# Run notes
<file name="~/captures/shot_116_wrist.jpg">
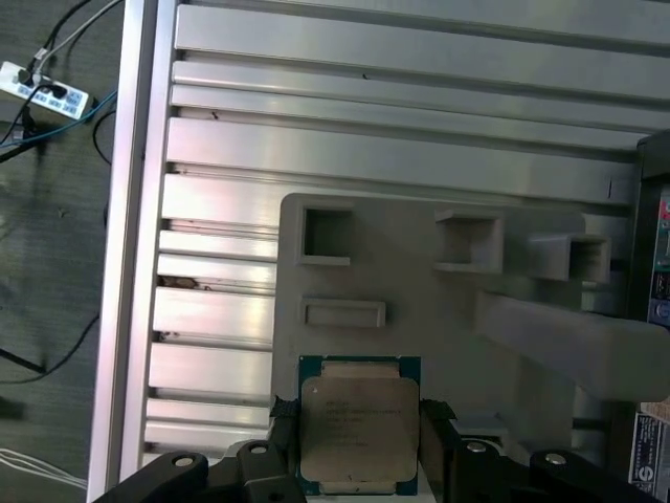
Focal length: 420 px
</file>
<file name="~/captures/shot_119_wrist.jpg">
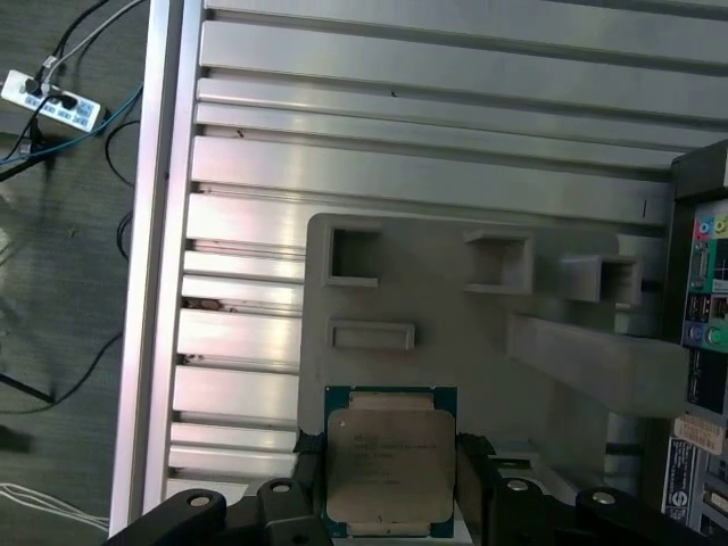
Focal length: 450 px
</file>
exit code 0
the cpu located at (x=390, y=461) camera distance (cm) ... 14.8
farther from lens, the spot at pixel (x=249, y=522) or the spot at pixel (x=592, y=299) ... spot at pixel (x=592, y=299)
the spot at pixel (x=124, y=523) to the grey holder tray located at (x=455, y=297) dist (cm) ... 27.7
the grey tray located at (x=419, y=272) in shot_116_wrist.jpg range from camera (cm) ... 28.8
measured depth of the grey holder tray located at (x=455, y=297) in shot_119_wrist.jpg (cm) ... 30.7
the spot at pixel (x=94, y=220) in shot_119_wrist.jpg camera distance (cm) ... 109.6
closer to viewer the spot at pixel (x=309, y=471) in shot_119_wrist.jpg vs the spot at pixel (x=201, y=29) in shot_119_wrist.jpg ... spot at pixel (x=309, y=471) in shot_119_wrist.jpg
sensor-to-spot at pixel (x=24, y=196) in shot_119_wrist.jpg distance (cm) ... 109.0
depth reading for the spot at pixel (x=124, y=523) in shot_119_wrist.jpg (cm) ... 30.9
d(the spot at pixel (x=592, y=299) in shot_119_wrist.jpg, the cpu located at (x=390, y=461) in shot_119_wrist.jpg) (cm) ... 18.8
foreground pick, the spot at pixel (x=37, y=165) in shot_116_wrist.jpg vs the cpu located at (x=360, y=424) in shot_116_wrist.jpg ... cpu located at (x=360, y=424) in shot_116_wrist.jpg
